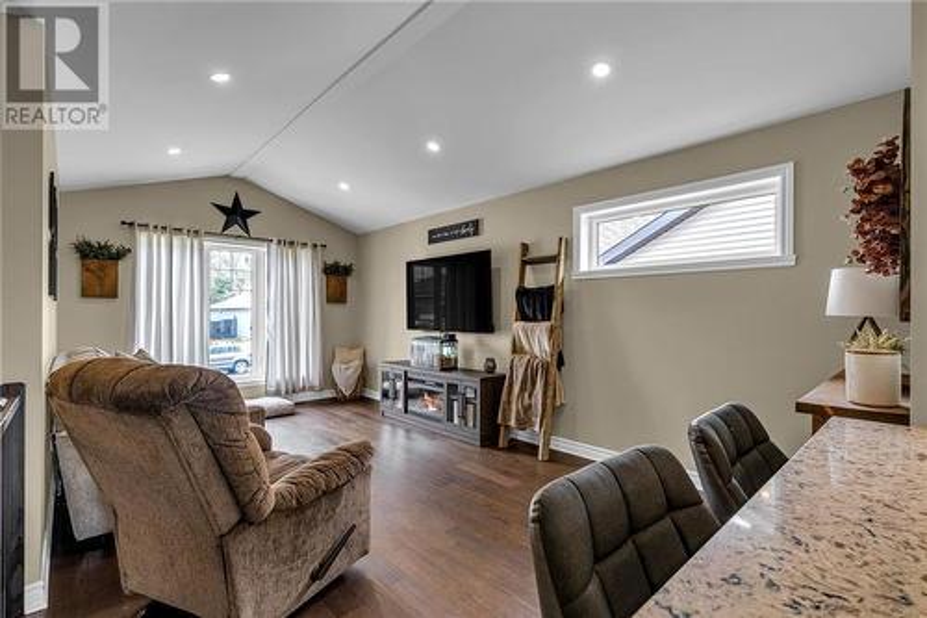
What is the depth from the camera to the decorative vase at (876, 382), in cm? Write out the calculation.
Opposite edges: (844, 377), (901, 377)
Actual span across the view ≈ 19.3 cm
Apparent span = 901 - 844 = 57 px
Focal length ≈ 460 px
Depth = focal length * actual span / apparent span = 460 * 19.3 / 57 = 155.8 cm
